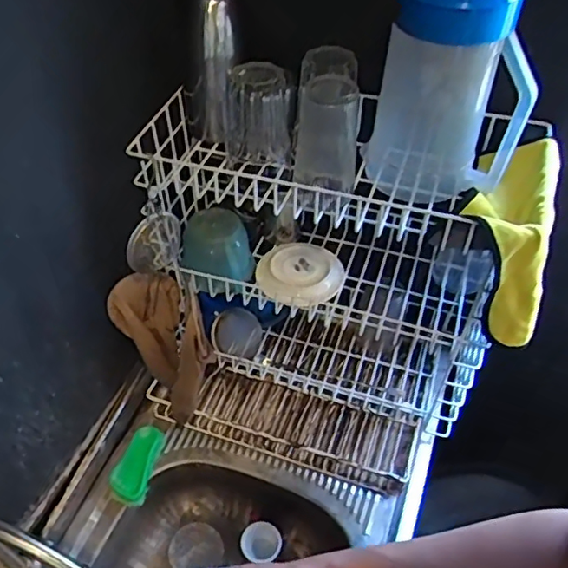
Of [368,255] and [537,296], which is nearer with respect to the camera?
[537,296]

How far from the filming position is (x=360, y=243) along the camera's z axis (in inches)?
36.91

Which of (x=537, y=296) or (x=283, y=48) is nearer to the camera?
(x=537, y=296)

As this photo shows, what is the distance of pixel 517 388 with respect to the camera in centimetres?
121.3

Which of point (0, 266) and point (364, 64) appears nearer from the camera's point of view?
point (0, 266)

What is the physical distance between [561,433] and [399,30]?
98.1 centimetres

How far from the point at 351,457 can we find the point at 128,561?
0.398 meters

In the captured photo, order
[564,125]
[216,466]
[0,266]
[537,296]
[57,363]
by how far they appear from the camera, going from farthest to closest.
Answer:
[216,466] > [564,125] > [57,363] > [537,296] > [0,266]

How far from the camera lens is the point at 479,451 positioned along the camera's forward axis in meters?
1.317

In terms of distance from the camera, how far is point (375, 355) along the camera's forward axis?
101.7cm

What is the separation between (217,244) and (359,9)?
355mm

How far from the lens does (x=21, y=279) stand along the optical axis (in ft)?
2.082

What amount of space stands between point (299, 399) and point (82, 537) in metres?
0.398

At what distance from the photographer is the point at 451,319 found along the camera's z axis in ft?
3.415

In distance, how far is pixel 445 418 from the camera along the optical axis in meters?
0.896

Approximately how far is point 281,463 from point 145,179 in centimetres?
48.4

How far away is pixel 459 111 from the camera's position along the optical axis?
2.462 feet

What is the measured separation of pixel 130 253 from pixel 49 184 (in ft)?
0.461

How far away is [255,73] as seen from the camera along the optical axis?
0.679 metres

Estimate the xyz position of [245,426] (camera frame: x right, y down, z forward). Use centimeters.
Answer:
(-6.3, 23.5, 93.7)

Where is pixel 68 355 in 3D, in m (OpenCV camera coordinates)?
(-0.292, 0.096, 0.760)

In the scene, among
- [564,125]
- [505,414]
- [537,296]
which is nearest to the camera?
[537,296]

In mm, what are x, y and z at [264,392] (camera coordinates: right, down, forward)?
(-35, 186, 978)
